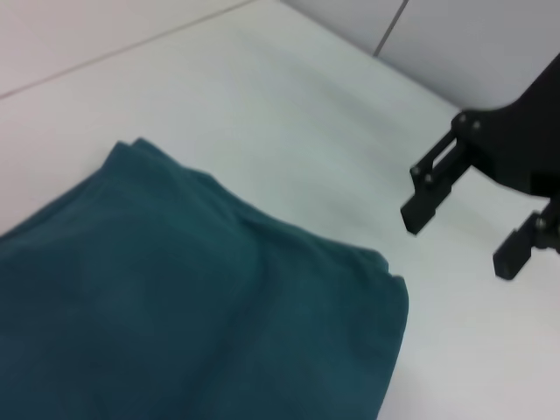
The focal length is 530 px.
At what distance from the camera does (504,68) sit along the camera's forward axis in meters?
0.70

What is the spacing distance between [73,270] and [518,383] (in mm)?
329

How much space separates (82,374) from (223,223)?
0.14 meters

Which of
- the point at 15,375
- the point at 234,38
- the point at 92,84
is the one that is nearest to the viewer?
the point at 15,375

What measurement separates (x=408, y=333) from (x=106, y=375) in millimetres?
219

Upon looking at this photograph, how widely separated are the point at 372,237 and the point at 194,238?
170mm

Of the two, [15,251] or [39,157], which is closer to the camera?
[15,251]

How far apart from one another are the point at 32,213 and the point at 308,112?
1.039 feet

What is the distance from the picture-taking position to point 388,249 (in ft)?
1.50

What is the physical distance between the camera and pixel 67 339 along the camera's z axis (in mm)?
291

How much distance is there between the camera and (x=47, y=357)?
281mm

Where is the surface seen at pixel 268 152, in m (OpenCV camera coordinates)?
(-0.006, -0.056, 0.491)

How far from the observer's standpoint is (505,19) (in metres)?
0.67

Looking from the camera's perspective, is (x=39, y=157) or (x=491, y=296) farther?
(x=491, y=296)

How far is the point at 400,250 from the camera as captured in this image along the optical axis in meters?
0.46

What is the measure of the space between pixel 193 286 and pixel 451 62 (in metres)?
0.55

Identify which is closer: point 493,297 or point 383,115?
point 493,297

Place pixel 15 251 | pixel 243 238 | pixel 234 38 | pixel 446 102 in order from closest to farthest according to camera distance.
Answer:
pixel 15 251, pixel 243 238, pixel 234 38, pixel 446 102

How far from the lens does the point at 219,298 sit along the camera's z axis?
333 millimetres

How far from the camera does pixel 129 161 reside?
15.94 inches

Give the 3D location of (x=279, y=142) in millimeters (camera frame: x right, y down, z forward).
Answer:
(5, -69, 512)

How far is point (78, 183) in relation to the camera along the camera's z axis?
1.230 ft

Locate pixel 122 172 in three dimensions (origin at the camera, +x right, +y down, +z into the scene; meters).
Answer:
(-0.111, -0.030, 0.394)
